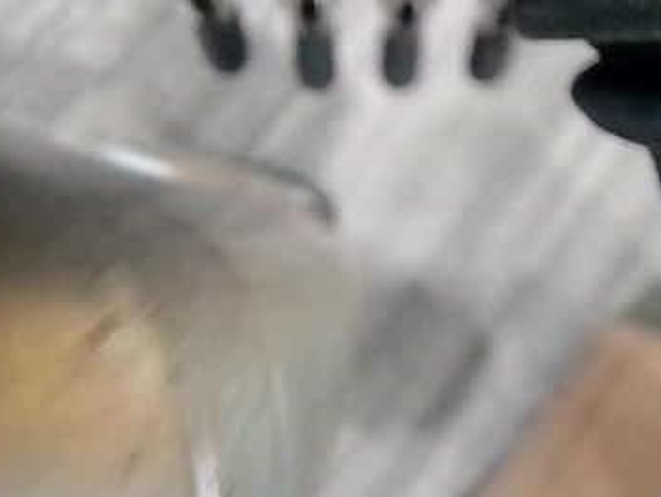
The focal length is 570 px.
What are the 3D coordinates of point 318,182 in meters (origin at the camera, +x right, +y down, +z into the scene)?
(-0.010, -0.060, 0.517)

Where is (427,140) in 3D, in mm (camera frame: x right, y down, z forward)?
(94, -103, 540)

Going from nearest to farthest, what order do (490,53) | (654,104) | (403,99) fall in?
(654,104)
(490,53)
(403,99)

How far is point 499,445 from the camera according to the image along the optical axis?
588 millimetres

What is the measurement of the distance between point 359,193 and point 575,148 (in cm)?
23.5

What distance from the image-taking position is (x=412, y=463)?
0.57 m

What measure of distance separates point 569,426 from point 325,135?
36.7 centimetres

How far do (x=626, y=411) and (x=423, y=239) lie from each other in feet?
0.78

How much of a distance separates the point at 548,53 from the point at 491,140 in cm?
10.8

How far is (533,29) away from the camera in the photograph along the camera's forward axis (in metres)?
0.08

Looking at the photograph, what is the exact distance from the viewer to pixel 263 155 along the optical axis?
0.50 meters

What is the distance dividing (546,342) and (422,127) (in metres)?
0.25

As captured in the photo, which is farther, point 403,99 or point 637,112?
point 403,99

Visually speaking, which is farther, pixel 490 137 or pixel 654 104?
pixel 490 137

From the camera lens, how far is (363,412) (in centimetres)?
54.9

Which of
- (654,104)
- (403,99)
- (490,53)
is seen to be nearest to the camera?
(654,104)

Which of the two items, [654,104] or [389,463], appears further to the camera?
[389,463]

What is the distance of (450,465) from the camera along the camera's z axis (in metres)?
0.58

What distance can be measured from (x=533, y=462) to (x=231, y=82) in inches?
18.18

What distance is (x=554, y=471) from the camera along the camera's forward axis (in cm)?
55.5

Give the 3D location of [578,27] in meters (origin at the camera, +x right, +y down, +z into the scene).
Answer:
(0.031, -0.027, 0.069)

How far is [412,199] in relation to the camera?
54.2 cm

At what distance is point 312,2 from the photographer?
0.14 metres
